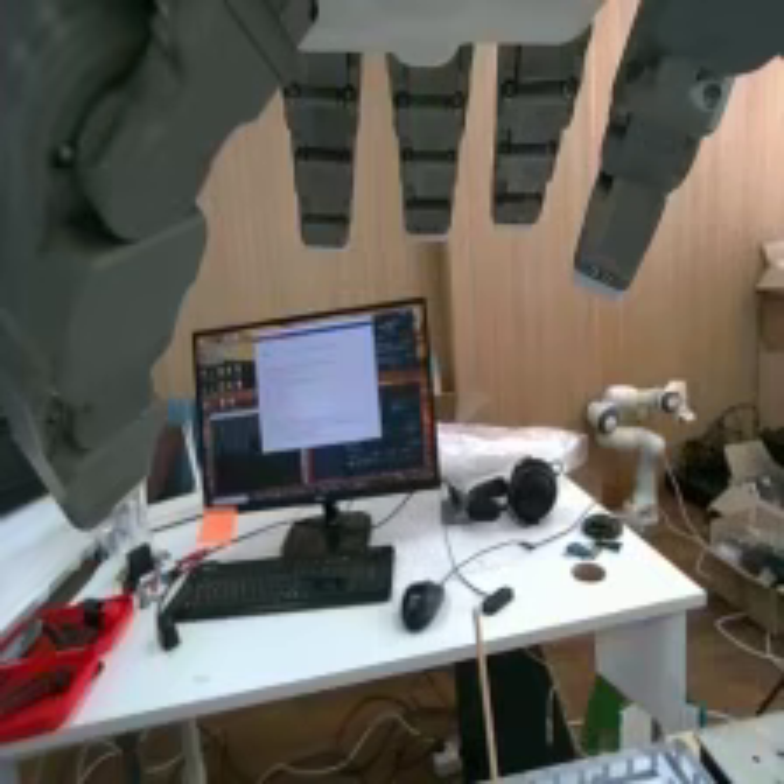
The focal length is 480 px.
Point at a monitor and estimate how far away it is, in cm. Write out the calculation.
Location: (320, 411)
Opposite edges: (199, 439), (433, 420)
Apparent size = sqrt((433 - 199)^2 + (439 - 420)^2) = 235 px
Actual size: about 52.6 cm
Depth = focal length * actual size / apparent size = 480 * 52.6 / 235 = 107.4 cm
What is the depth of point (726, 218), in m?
2.699
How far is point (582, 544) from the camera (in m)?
0.950
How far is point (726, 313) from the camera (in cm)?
274.8
